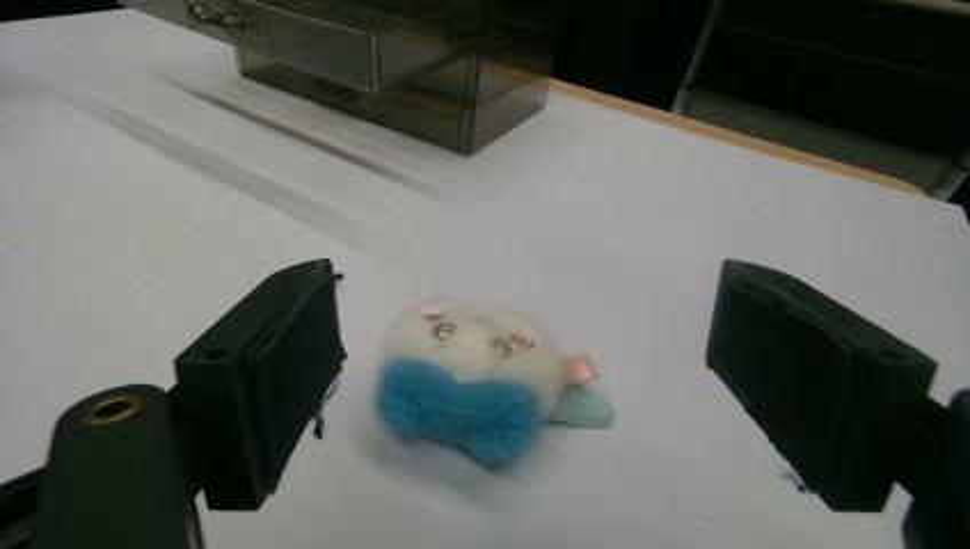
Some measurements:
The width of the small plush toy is 5.4 cm.
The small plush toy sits 16.4 cm from the camera.
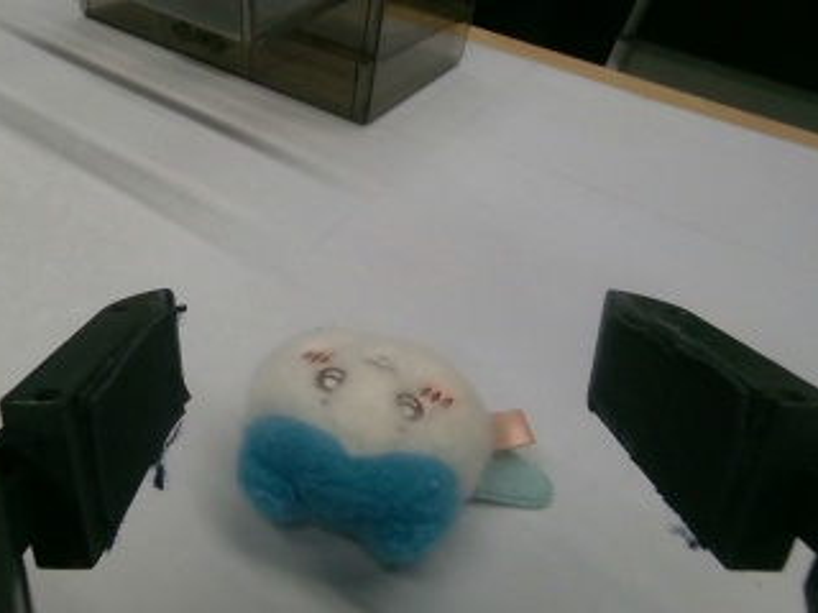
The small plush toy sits 13.5 cm from the camera.
